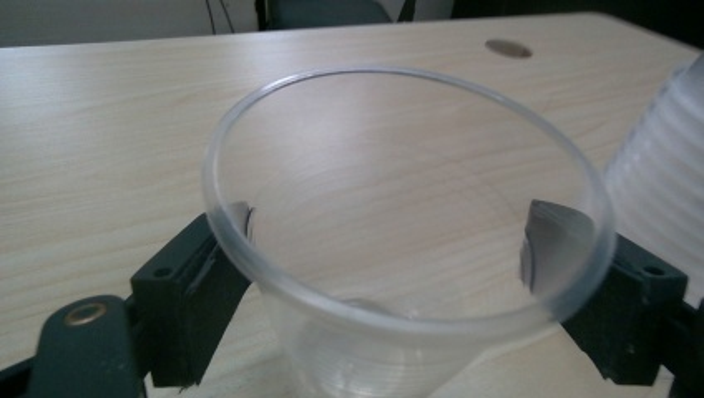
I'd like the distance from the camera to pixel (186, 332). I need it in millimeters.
~66 millimeters

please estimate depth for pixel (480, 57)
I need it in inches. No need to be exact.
~14 inches

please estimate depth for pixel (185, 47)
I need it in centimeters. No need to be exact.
~30 centimeters

